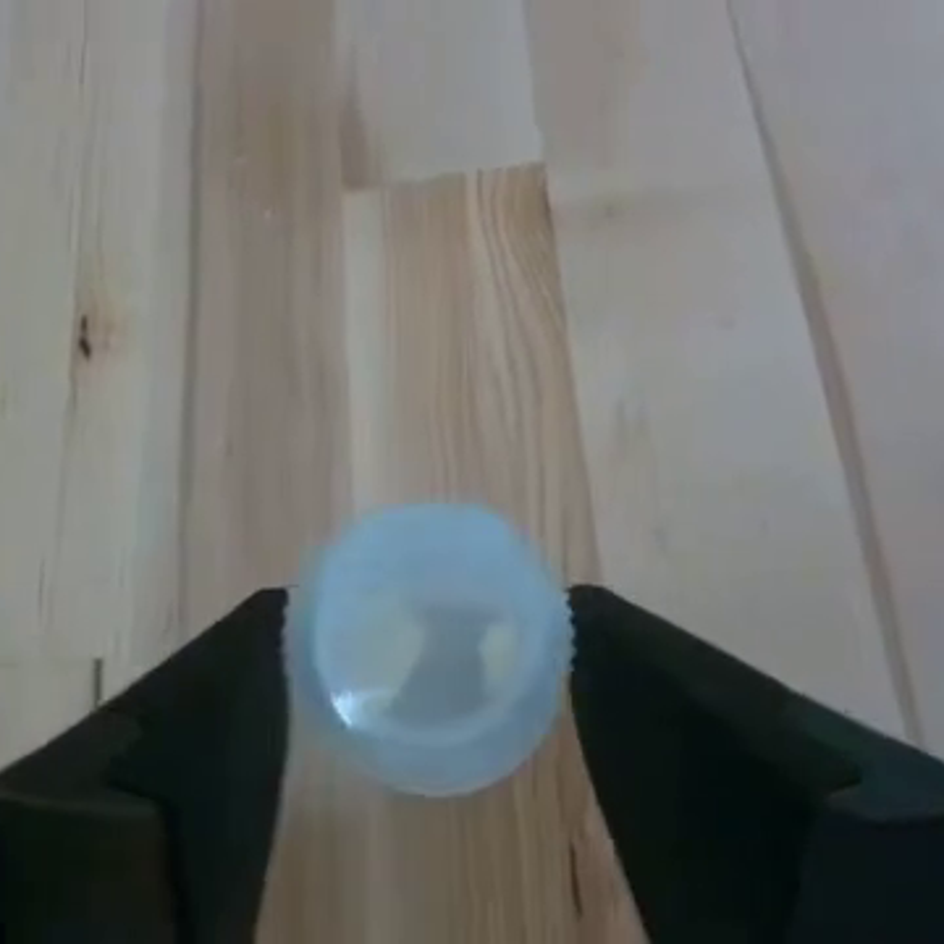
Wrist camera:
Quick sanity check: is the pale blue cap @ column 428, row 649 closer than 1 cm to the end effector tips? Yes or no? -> No.
